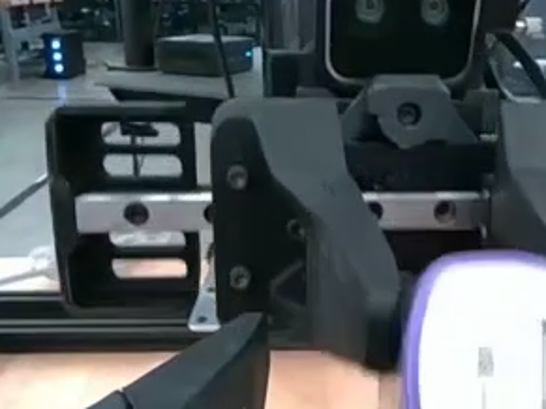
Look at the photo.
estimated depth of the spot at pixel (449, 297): 79 mm.
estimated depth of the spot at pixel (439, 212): 165 mm.
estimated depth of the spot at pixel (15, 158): 4023 mm.
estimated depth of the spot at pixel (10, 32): 5483 mm.
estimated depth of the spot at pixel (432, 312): 78 mm.
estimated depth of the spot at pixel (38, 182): 3521 mm.
